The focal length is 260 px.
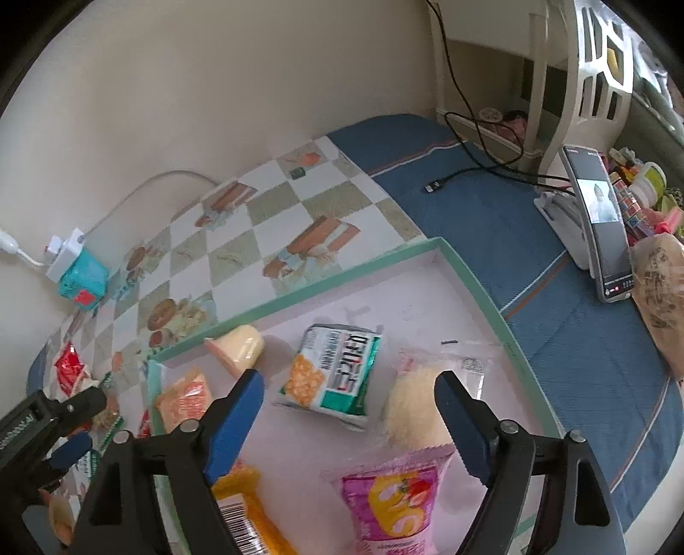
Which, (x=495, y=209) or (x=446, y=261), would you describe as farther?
(x=495, y=209)

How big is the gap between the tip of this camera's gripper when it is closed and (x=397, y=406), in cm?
3.6

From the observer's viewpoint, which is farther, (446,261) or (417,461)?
(446,261)

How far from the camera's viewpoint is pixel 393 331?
202 mm

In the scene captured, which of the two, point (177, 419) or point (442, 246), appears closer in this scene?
point (177, 419)

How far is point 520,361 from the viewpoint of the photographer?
0.488 feet

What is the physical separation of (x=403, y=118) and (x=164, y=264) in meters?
0.46

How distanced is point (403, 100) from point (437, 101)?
2.68 inches

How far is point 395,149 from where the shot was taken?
0.33 metres

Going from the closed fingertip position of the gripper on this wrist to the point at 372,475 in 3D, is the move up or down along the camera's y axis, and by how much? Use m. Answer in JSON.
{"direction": "down", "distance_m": 0.048}

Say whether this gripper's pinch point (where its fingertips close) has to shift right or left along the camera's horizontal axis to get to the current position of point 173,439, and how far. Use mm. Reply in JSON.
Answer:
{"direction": "left", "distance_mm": 54}

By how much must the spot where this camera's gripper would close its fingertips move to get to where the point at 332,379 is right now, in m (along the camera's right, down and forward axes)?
(-0.010, 0.014, 0.035)

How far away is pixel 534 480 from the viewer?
4.73 inches

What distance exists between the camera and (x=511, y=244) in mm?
222

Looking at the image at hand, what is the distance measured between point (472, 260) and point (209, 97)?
0.41 metres

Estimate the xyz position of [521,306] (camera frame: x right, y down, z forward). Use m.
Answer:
(0.152, 0.005, 0.192)

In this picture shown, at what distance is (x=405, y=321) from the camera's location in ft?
0.67

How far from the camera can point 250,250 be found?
277 mm

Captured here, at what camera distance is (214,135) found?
309 mm

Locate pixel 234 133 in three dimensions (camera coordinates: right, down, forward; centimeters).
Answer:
(-17.6, -26.2, 32.2)

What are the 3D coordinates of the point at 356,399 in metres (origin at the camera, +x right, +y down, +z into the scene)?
(0.006, 0.062, 0.157)

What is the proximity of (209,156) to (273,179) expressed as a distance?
126 millimetres

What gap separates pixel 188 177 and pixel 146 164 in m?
0.08

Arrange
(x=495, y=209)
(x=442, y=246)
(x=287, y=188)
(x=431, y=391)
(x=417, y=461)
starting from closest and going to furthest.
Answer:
(x=417, y=461), (x=431, y=391), (x=442, y=246), (x=495, y=209), (x=287, y=188)

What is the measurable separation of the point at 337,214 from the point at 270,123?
0.748 ft

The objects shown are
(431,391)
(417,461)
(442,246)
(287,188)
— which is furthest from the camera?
(287,188)

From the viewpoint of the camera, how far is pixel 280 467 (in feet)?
0.54
